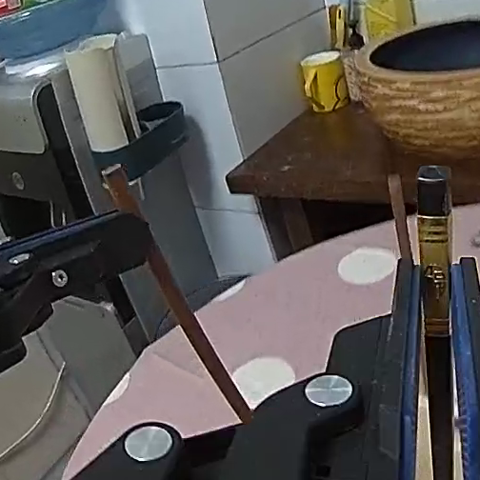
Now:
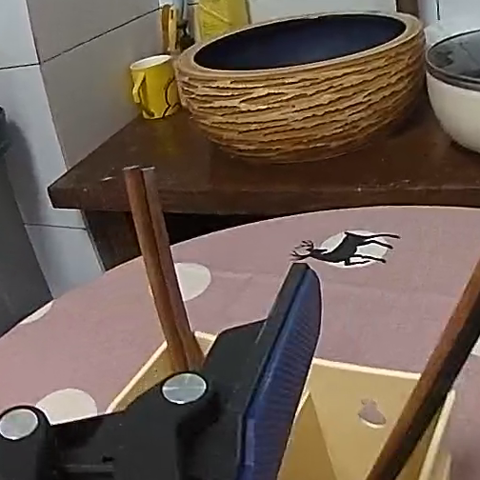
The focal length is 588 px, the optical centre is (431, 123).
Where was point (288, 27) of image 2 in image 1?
[453, 28]
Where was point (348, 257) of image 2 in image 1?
out of view
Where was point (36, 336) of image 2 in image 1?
[230, 311]
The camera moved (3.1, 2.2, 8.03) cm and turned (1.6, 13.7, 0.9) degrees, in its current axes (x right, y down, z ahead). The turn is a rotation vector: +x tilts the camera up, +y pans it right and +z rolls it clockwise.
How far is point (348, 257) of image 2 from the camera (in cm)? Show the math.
In image 1: out of view, so can't triangulate
Estimated depth ≈ 58.8 cm
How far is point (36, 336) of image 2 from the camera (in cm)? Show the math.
In image 1: (230, 311)
Lens distortion: too large to triangulate
Estimated depth ≈ 46.2 cm
